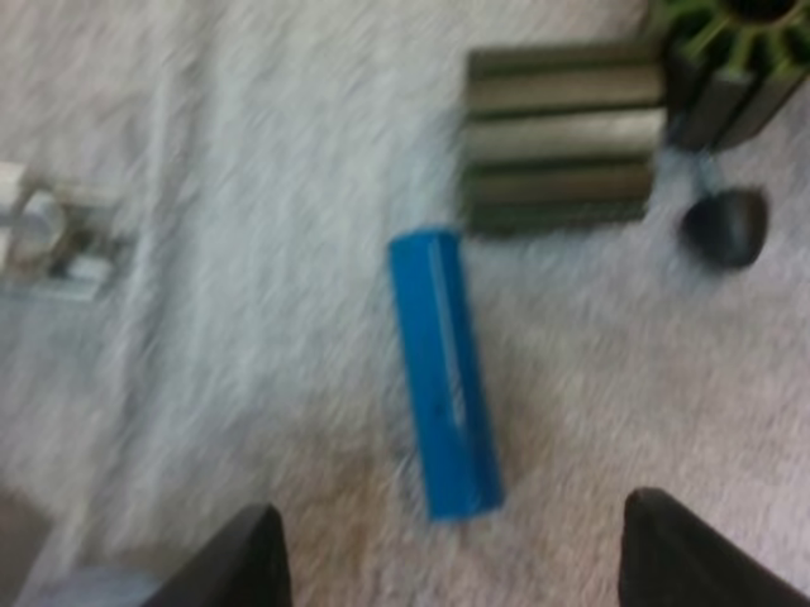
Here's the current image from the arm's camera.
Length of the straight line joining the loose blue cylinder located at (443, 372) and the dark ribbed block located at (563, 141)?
approx. 56 mm
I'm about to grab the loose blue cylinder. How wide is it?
approx. 16 mm
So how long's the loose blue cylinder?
approx. 66 mm
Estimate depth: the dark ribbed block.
approx. 160 mm
